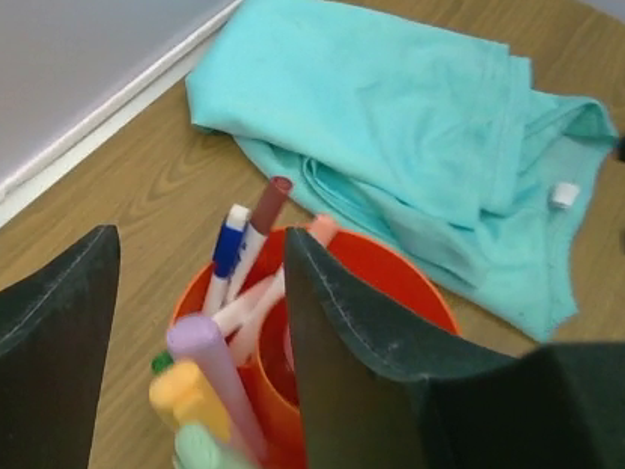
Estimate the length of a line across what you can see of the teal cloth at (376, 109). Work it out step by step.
Actual size ≈ 31.4 cm
Edge pixels: (227, 24), (578, 226)
Size in pixels = √((578 − 227)² + (226 − 24)²) = 405 px
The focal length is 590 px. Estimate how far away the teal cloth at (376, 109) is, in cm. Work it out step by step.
Distance from the camera = focal length × actual size / size in pixels = 590 × 31.4 / 405 = 45.7 cm
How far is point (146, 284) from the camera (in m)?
0.404
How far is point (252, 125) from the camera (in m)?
0.433
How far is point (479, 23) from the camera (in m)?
0.547
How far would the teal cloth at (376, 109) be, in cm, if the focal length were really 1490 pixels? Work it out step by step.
Distance from the camera = focal length × actual size / size in pixels = 1490 × 31.4 / 405 = 115.5 cm
